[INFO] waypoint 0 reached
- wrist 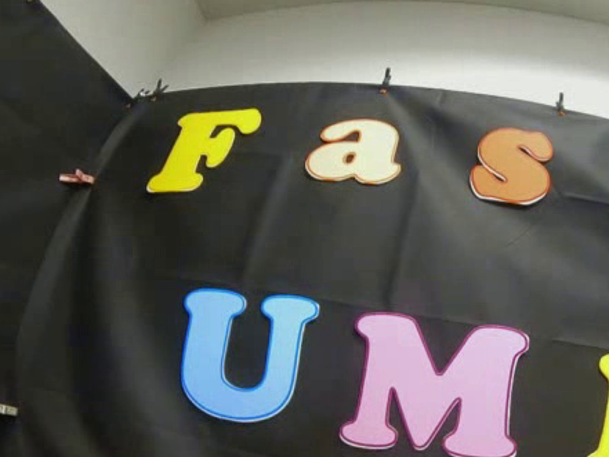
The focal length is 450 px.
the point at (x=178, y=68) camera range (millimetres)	1847
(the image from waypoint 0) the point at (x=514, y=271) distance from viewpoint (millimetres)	862
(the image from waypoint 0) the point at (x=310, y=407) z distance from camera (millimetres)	820
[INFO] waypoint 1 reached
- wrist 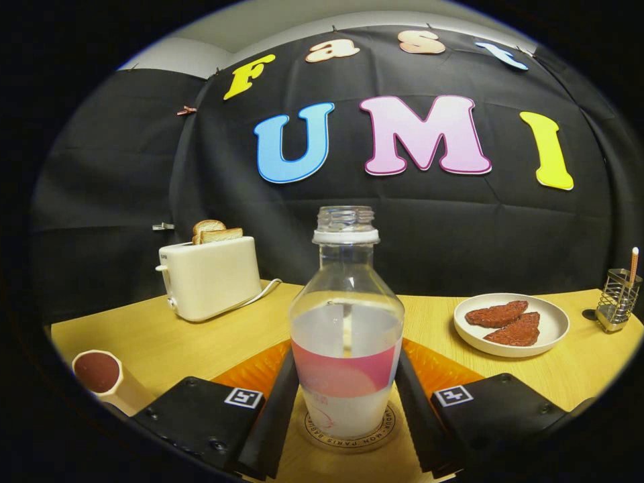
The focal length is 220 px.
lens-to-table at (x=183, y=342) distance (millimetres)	292
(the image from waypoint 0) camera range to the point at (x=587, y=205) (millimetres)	912
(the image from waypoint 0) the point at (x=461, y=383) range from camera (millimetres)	760
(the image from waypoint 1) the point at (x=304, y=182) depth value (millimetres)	637
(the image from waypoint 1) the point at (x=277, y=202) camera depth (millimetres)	689
